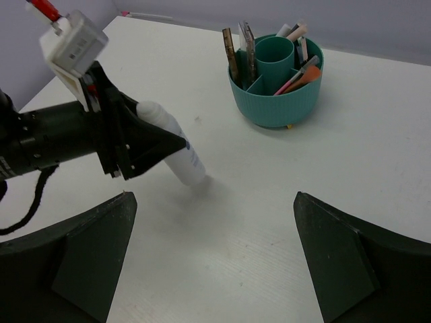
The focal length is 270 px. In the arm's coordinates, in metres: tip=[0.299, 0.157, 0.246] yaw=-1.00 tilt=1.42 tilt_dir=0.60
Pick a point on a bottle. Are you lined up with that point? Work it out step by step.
Bottle: pixel (177, 150)
Where the gripper would land, going straight down: (256, 272)
Gap right in the image ≈ -0.072 m
Gap up in the image ≈ 0.122 m
Image right, in the arm's axes = (cos(yaw), sin(yaw)) = (cos(-1.00), sin(-1.00)) = (0.540, -0.841)
Image up, in the arm's axes = (-sin(yaw), cos(yaw)) = (0.841, 0.540)
Move = gap right × image right + gap up × image up = -0.072 × (0.540, -0.841) + 0.122 × (0.841, 0.540) = (0.064, 0.126) m
New position = tip + move = (0.299, 0.157) + (0.064, 0.126) = (0.363, 0.283) m
Length of the move = √(0.064² + 0.126²) = 0.141 m
Lined up (within 0.02 m)? 0.141 ≥ 0.02, so no
